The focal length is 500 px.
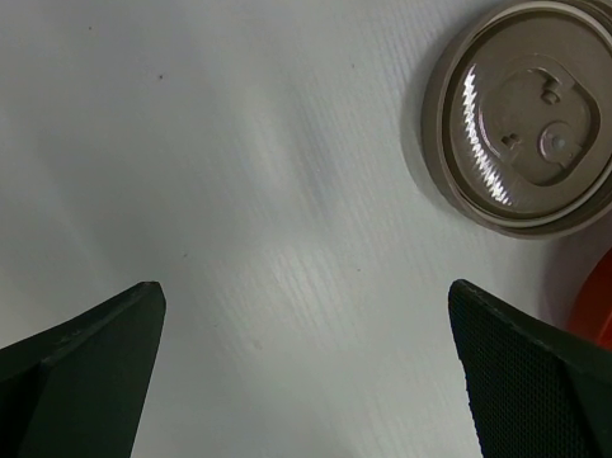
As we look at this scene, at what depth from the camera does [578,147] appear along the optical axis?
0.250 m

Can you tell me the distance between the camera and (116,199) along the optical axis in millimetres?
218

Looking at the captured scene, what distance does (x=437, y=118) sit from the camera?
8.99 inches

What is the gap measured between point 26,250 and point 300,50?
15.0 cm

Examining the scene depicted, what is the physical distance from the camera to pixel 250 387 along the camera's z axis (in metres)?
0.251

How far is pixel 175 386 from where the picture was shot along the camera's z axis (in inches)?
9.59

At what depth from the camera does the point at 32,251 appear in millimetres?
216

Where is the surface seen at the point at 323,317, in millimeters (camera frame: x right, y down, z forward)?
(9, 45, 250)

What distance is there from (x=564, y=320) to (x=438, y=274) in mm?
84

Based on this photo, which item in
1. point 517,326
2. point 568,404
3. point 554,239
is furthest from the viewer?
point 554,239

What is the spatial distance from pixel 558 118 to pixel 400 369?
0.495ft

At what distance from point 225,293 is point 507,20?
0.597 feet

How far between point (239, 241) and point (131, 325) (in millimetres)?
112

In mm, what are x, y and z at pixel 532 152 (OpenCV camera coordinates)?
(112, -38, 246)

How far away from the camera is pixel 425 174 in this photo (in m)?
0.243

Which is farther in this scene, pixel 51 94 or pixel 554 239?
pixel 554 239

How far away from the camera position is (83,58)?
0.202 metres

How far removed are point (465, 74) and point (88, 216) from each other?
0.182 meters

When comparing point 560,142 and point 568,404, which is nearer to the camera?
point 568,404

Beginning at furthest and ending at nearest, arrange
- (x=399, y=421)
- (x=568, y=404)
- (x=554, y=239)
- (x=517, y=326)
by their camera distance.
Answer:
(x=399, y=421) > (x=554, y=239) > (x=517, y=326) > (x=568, y=404)

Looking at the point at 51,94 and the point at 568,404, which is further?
the point at 51,94

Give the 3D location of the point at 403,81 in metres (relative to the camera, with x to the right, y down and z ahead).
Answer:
(0.045, -0.068, 0.230)

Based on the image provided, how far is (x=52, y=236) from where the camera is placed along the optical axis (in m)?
0.216
